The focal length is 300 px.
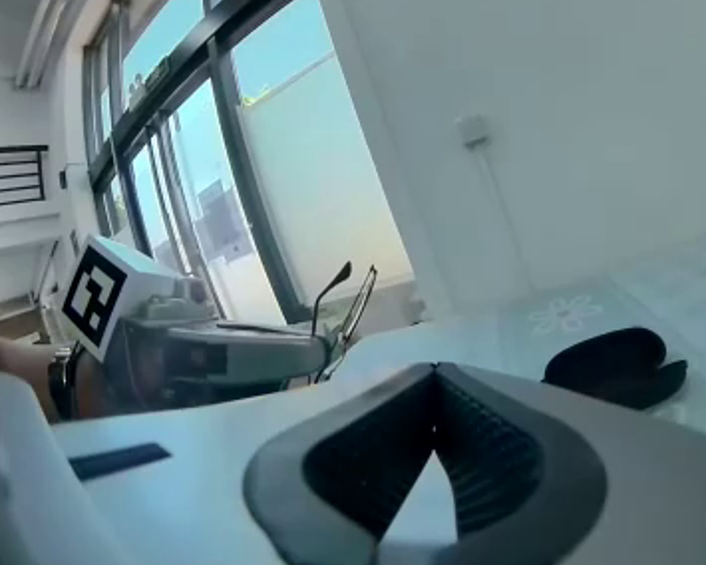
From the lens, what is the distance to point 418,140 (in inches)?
35.40

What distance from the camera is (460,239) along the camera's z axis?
3.081 ft

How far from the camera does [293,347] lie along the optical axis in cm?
20.7

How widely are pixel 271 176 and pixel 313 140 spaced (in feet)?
1.143

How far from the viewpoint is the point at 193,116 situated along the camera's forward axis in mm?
1879

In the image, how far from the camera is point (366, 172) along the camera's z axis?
1.359 m

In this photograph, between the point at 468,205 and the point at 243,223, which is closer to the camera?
the point at 468,205

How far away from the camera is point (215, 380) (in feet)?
0.656

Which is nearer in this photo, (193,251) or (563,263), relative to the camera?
(563,263)

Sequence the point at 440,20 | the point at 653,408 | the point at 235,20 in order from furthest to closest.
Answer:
the point at 235,20, the point at 440,20, the point at 653,408

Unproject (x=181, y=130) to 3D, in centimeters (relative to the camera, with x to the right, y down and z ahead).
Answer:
(-129.6, -101.2, 198.3)

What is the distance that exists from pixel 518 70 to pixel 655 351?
2.814ft

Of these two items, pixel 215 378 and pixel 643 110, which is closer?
pixel 215 378

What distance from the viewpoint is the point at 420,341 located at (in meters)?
0.725

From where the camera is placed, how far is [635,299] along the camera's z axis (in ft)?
1.303

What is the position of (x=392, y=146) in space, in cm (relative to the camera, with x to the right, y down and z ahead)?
(11.8, -45.5, 94.0)

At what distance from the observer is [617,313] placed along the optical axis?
0.401m

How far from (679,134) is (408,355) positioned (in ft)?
3.337

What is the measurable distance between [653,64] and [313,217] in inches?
63.20

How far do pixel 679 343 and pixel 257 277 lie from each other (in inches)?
77.21

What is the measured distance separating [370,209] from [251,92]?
106.0cm

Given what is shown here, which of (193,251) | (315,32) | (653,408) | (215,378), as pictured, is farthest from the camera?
(193,251)

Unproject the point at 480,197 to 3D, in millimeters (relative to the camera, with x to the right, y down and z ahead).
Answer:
(396, -263, 862)
